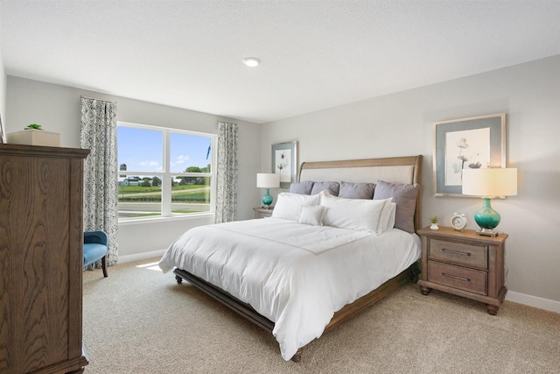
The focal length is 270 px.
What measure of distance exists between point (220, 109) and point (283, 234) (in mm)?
2889

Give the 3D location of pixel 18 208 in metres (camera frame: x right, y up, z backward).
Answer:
(-0.94, -0.08, -0.96)

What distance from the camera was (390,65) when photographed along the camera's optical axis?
286 centimetres

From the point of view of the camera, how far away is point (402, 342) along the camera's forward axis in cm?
212

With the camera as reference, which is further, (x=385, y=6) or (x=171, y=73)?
(x=171, y=73)

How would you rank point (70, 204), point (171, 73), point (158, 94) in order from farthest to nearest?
point (158, 94) → point (171, 73) → point (70, 204)

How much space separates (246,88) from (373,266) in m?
2.70

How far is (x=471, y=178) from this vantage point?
2.70m

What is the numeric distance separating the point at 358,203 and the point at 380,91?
65.7 inches

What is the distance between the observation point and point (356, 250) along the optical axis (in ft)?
7.91

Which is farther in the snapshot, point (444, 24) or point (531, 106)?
point (531, 106)

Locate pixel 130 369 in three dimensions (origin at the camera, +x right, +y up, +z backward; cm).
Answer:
(-102, -124, -182)

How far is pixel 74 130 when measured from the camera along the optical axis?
3.68 meters

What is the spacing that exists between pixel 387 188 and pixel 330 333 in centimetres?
193

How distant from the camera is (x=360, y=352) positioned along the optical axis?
2004mm

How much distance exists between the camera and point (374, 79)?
326cm

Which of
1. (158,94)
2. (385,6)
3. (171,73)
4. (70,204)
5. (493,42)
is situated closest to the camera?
(70,204)

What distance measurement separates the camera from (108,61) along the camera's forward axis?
2.80 metres

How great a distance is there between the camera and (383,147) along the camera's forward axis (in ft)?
12.8

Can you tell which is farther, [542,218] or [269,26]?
[542,218]

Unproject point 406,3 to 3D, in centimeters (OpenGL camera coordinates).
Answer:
(89, 129, -189)

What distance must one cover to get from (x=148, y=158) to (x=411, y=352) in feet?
14.5

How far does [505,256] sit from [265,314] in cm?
276
